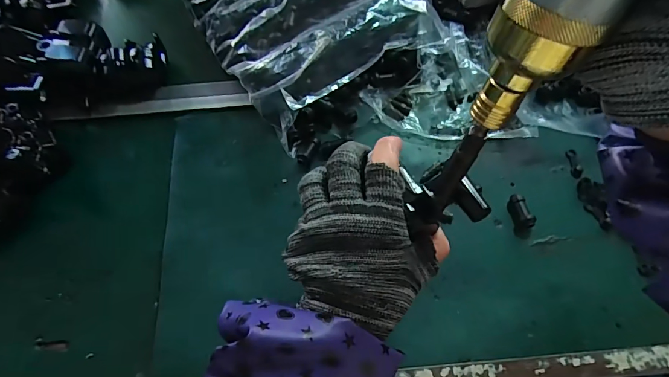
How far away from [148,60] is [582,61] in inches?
16.01

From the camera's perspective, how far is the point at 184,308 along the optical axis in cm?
34.2

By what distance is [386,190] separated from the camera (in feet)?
0.716

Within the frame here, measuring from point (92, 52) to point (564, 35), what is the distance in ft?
1.418

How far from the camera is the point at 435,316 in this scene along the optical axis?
1.088ft

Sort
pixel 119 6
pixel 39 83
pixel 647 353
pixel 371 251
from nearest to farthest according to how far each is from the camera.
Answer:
1. pixel 371 251
2. pixel 647 353
3. pixel 39 83
4. pixel 119 6

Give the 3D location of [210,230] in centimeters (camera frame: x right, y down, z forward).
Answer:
(-11.8, 4.0, 36.8)

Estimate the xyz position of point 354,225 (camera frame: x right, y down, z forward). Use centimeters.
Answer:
(1.1, 2.1, 21.4)

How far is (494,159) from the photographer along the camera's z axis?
0.394 metres

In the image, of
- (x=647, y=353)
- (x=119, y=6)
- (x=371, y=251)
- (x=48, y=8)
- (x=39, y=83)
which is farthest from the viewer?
(x=119, y=6)

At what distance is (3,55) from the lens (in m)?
0.396

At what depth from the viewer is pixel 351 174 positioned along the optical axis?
0.755 feet

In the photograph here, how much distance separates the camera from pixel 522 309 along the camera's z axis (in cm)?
33.4

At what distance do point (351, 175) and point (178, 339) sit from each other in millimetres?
224

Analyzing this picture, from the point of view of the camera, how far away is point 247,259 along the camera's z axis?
350 millimetres

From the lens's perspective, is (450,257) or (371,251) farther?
(450,257)

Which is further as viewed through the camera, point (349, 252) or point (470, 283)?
point (470, 283)

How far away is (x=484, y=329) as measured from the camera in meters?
0.326

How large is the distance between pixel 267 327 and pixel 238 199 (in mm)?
196

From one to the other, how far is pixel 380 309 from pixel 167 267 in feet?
0.747

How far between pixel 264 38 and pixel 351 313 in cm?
29.2

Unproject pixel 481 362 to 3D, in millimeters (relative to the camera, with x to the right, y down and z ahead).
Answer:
(121, 142, 316)
